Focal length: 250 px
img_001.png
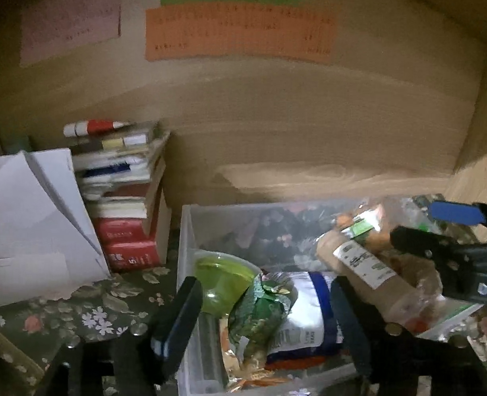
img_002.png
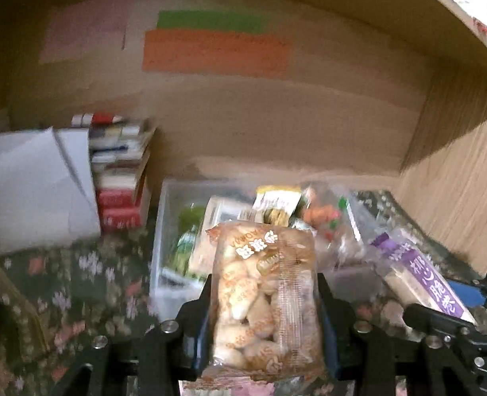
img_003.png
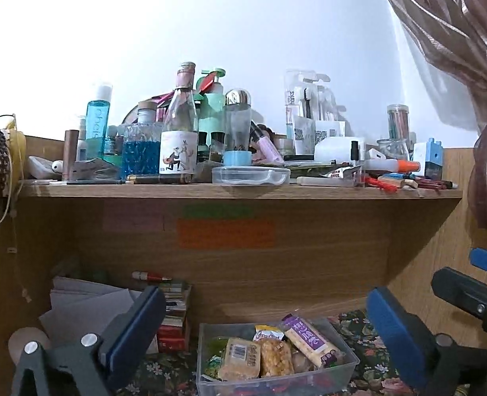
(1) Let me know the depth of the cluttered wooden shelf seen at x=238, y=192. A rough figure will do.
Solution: Close to 0.28 metres.
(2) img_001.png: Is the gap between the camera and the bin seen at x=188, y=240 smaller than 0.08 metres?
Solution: No
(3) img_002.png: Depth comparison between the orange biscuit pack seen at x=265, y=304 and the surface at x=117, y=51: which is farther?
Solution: The surface at x=117, y=51, it's more distant.
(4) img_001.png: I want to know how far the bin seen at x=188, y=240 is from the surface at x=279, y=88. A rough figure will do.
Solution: About 0.19 metres, straight-line.
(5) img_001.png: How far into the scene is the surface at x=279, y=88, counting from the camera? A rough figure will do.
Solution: Roughly 0.26 metres.
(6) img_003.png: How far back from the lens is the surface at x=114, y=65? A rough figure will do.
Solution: Somewhere near 0.45 metres.
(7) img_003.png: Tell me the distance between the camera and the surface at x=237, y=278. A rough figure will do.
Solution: Roughly 0.52 metres.
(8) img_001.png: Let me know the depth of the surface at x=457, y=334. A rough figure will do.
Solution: Roughly 0.16 metres from the viewpoint.
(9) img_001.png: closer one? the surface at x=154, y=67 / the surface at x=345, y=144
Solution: The surface at x=154, y=67, I think.
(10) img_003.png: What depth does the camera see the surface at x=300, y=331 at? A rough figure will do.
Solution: Roughly 0.35 metres.
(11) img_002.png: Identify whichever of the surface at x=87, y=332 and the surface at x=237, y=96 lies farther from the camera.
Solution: It would be the surface at x=237, y=96.
